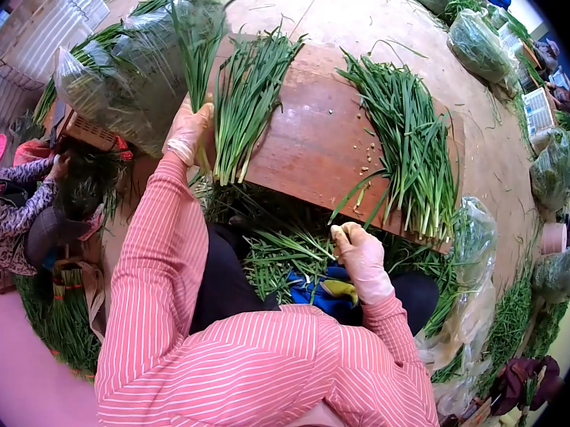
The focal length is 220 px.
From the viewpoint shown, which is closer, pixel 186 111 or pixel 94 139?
pixel 186 111

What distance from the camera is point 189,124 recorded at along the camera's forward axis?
0.30 metres

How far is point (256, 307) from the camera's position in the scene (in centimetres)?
40.5

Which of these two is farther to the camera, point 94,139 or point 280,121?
point 94,139

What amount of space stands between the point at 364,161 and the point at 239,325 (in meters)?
0.41

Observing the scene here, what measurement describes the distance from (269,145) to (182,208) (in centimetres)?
23.8

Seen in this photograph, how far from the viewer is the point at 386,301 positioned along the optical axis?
0.971 ft

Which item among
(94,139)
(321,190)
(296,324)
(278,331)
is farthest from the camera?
(94,139)

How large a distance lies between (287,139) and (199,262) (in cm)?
30.9

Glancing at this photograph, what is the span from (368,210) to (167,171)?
1.289ft

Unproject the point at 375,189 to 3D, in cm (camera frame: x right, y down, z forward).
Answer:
(19.9, -5.3, 45.2)

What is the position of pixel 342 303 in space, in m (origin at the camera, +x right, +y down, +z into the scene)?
(0.141, 0.216, 0.487)

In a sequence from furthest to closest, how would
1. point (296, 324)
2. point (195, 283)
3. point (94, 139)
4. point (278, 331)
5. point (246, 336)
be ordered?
point (94, 139) → point (195, 283) → point (296, 324) → point (278, 331) → point (246, 336)

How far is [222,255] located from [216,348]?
20.1 centimetres

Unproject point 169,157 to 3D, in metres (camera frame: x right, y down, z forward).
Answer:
(-0.170, -0.085, 0.285)

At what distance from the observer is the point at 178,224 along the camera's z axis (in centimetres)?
30.3

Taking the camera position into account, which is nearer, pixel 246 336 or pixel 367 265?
pixel 246 336

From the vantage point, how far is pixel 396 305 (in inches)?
11.76

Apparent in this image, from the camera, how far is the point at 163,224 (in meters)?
0.27

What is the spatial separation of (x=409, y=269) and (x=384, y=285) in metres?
0.48

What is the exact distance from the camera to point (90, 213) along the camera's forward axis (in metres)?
0.75

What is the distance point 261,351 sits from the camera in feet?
0.64

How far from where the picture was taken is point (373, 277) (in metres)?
0.31
